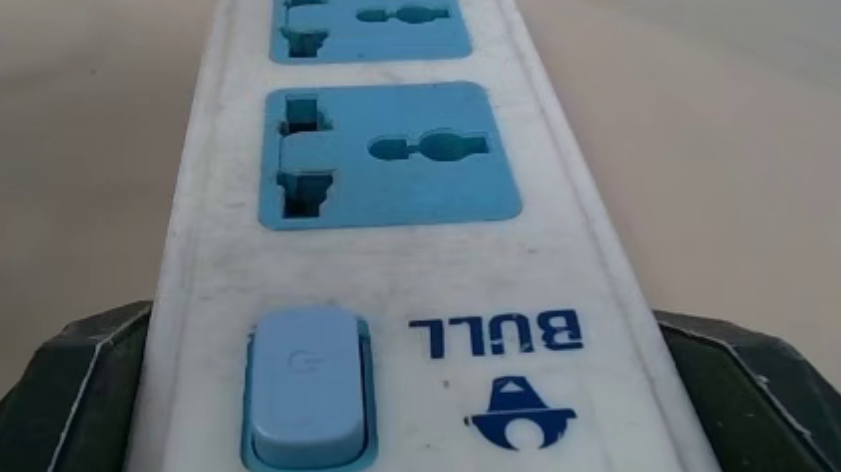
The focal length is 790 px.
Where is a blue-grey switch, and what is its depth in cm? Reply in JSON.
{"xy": [307, 425], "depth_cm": 6.8}
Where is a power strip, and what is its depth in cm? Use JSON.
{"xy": [417, 445], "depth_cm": 7.1}
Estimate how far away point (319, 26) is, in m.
0.13
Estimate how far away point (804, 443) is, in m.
0.06
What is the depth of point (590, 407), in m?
0.07
